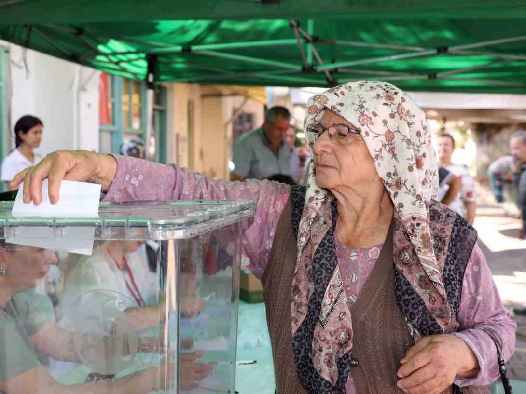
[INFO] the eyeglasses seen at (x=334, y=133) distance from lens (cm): 228.3
